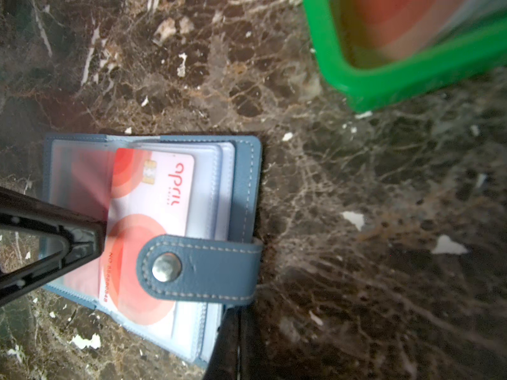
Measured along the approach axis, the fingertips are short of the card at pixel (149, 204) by 34 mm.
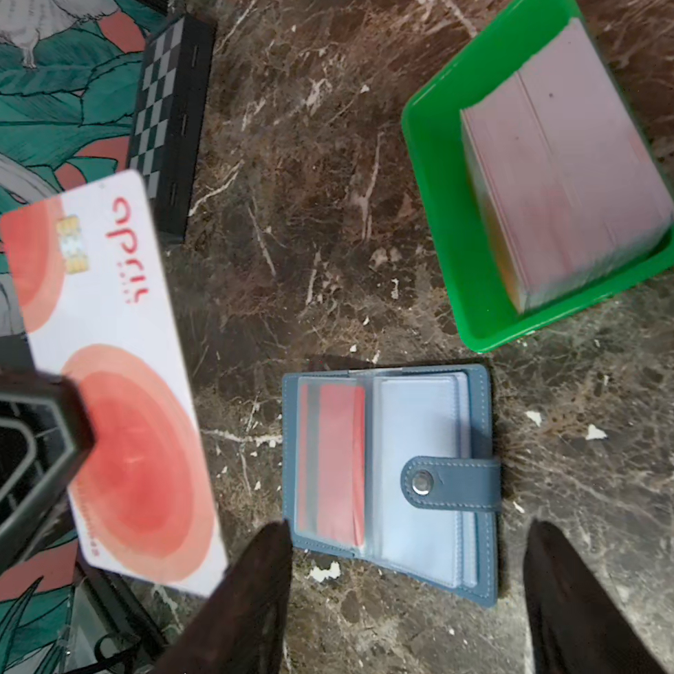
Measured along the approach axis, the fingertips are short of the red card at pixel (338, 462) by 145 mm.
